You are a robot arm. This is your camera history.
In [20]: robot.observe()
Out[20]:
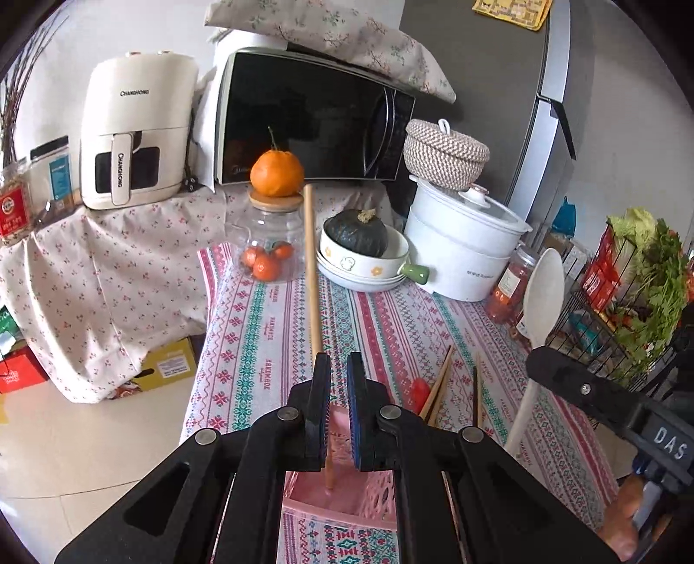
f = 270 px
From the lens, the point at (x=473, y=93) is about 0.54 m away.
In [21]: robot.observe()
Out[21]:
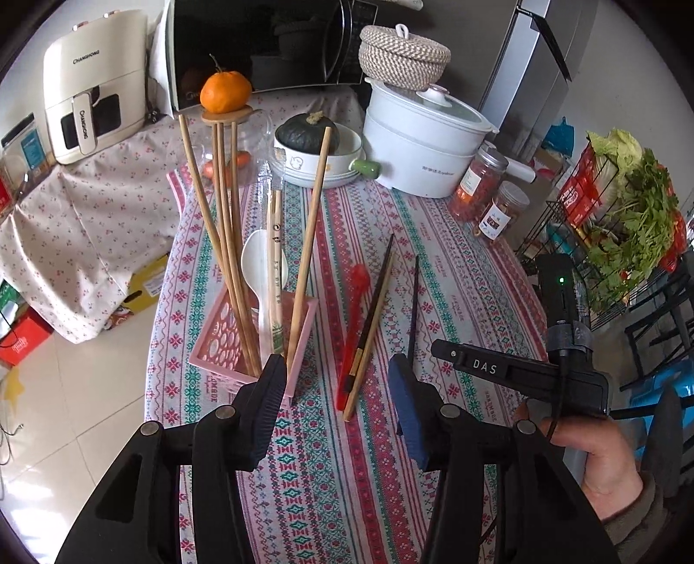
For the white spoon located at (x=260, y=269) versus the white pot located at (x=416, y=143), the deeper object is the white pot.
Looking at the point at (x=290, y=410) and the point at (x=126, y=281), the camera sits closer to the point at (x=290, y=410).
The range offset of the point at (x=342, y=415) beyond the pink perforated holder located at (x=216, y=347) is 0.06 m.
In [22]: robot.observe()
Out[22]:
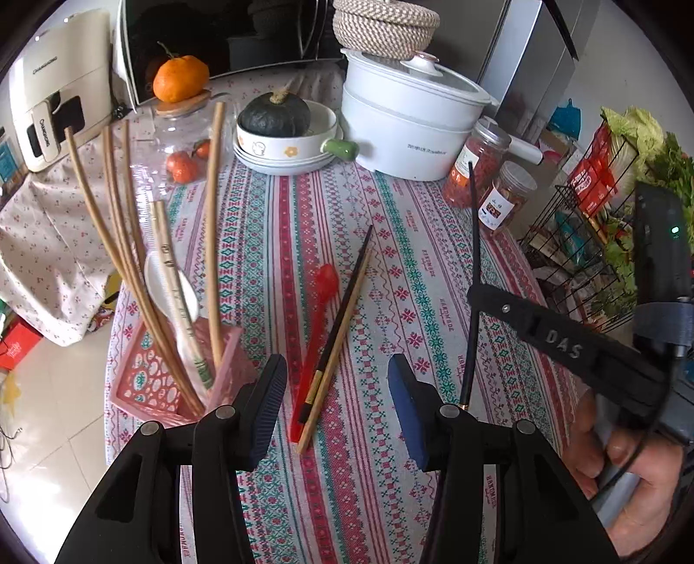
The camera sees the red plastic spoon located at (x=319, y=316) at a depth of 0.27 m.
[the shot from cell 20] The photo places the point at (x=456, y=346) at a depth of 0.38 m.
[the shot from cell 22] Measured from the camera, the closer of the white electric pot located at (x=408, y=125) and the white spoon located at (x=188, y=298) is the white spoon.
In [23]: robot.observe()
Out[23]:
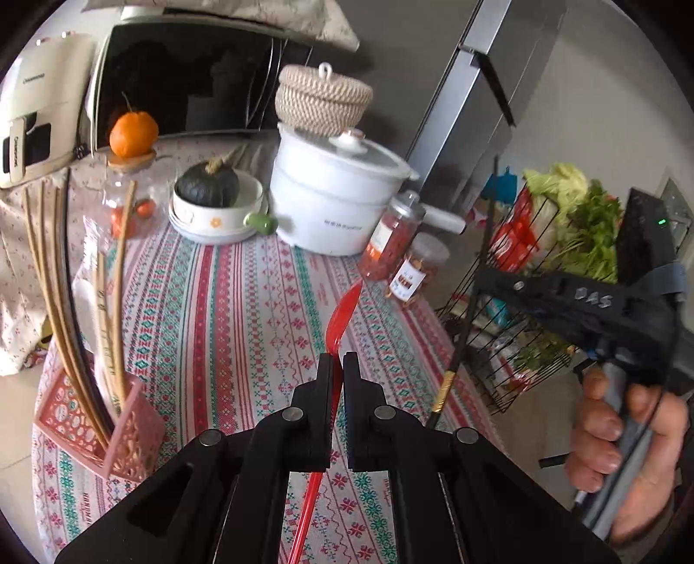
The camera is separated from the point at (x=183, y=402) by 0.22 m.
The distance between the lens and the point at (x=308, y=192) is 0.37 m.
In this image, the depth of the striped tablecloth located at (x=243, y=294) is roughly 0.35 m.
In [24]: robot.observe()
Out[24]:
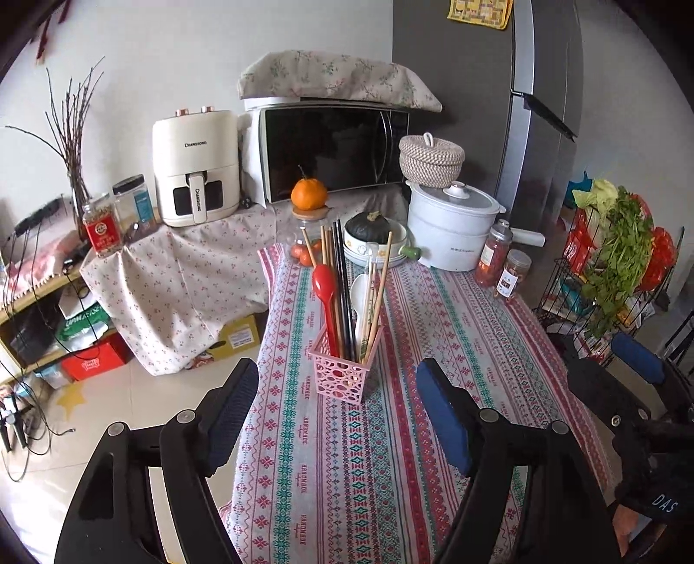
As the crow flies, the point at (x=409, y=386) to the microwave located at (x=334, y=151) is 0.60 m.
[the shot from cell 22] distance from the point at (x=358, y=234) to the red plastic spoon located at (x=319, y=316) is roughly 0.12 m
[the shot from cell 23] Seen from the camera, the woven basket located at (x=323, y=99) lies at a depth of 0.34 m.
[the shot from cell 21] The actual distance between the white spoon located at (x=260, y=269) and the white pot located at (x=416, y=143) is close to 0.34 m.
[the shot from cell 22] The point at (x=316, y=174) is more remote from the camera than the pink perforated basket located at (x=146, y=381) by 0.23 m.
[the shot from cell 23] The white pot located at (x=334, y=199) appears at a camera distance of 0.37 m.
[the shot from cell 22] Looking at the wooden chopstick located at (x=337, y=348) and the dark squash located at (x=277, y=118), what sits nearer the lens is the wooden chopstick.
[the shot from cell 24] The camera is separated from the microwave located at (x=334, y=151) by 0.65 m.
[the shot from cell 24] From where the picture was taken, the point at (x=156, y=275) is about 0.58 m away.
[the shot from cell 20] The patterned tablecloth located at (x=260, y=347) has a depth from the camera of 0.31 m.
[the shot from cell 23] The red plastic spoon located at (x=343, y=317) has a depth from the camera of 0.14 m.
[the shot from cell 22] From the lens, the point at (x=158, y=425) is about 0.06 m away.
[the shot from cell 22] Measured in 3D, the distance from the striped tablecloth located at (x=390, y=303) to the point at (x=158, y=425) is 0.26 m.
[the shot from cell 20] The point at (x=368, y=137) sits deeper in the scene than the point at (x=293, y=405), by 0.45 m.
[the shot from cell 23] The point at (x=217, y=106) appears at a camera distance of 0.42 m.
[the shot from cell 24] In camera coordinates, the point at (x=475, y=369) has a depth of 0.41 m.
